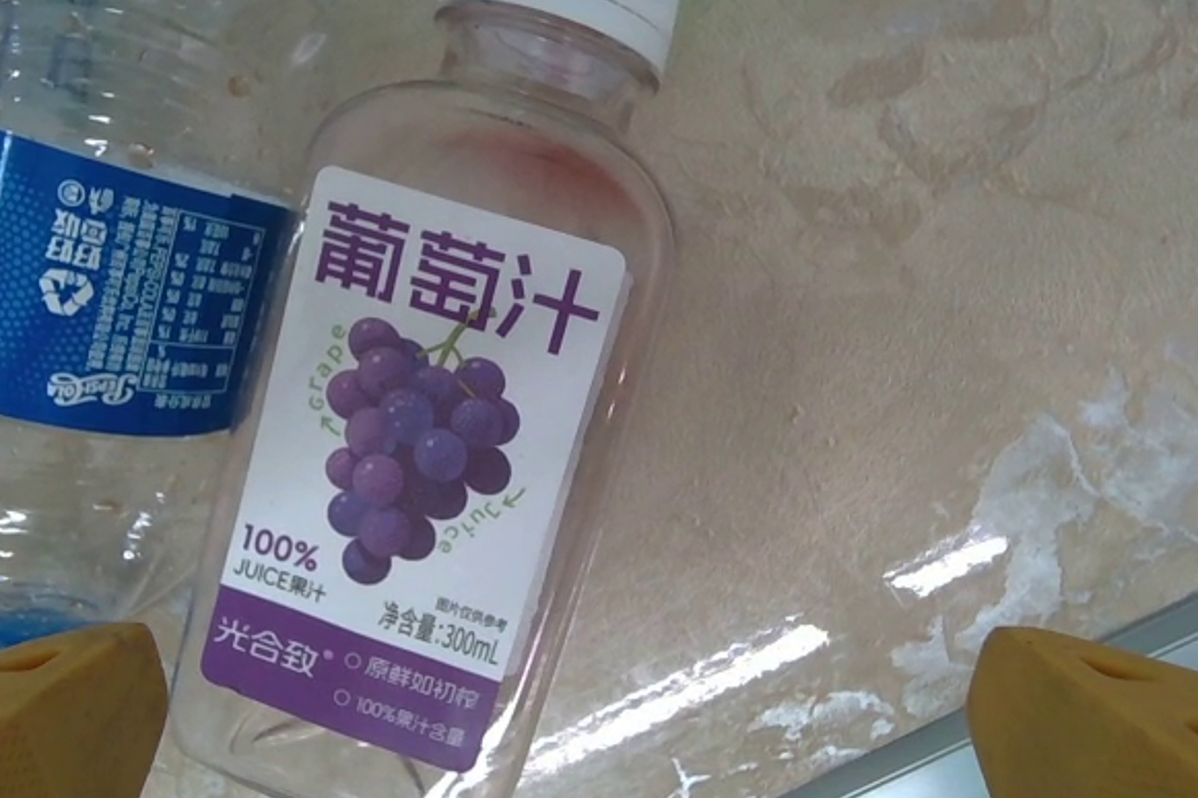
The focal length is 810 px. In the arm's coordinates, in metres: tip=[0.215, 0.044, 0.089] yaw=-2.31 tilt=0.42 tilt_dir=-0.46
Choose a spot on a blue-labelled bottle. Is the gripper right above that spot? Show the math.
Blue-labelled bottle: at (91, 295)
Where the gripper would land: (614, 508)
Gap right in the image ≈ -0.075 m
Gap up in the image ≈ 0.044 m
Image right, in the arm's axes = (cos(yaw), sin(yaw)) = (cos(-2.31), sin(-2.31)) = (-0.674, -0.739)
Image up, in the arm's axes = (-sin(yaw), cos(yaw)) = (0.739, -0.674)
Move = gap right · image right + gap up · image up = -0.075 · (-0.674, -0.739) + 0.044 · (0.739, -0.674) = (0.083, 0.026) m
New position = tip + move = (0.215, 0.044) + (0.083, 0.026) = (0.298, 0.070) m
Distance to move = √(0.083² + 0.026²) = 0.087 m
Lined up (within 0.02 m)? 0.087 ≥ 0.02, so no
